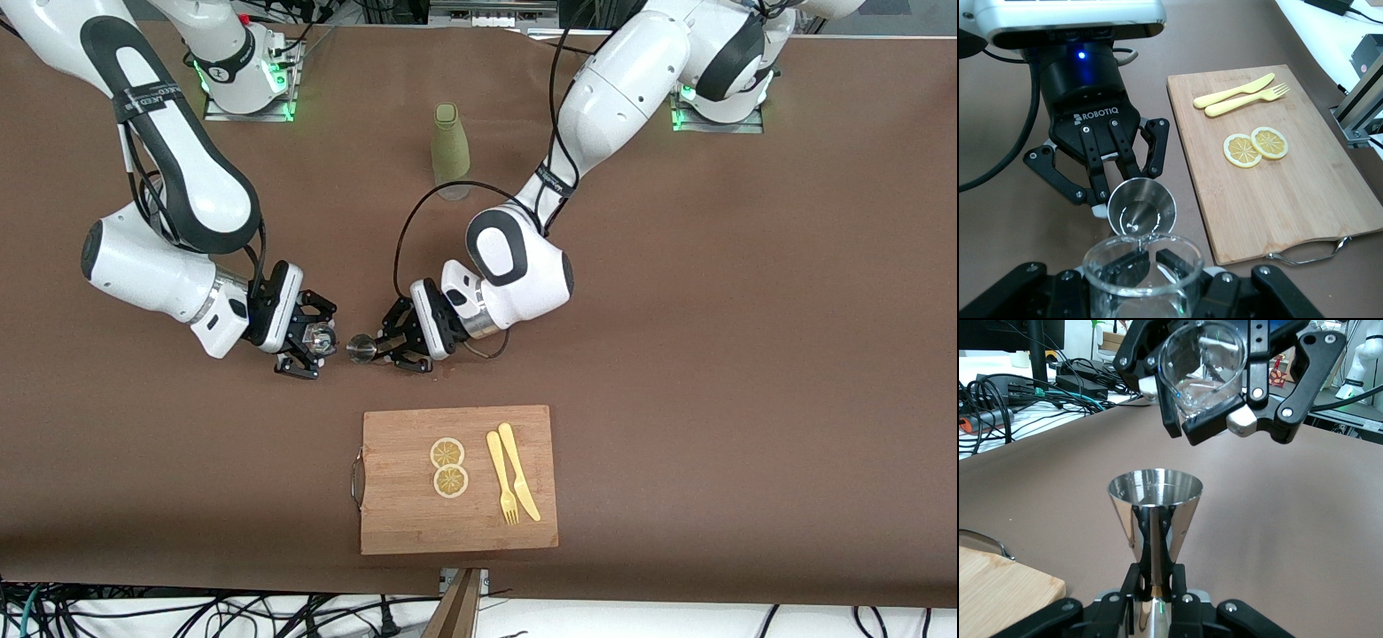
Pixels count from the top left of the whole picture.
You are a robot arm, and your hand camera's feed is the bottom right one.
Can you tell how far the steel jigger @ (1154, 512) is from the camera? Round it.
4 inches
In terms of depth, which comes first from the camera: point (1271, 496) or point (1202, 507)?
point (1202, 507)
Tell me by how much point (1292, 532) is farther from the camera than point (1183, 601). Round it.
11 inches
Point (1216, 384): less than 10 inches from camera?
yes
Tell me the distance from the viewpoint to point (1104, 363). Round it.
43 inches
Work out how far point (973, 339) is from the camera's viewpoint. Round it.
25 inches
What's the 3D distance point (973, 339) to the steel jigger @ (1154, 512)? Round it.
31 inches
